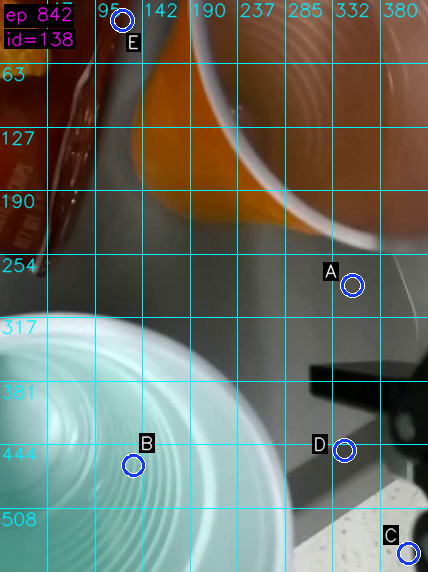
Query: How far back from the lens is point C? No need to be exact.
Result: Its depth is about 290 mm.
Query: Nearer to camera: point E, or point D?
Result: The closer one is point E.
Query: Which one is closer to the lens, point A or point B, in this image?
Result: It looks like point B is nearer.
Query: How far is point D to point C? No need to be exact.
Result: 61 mm or so.
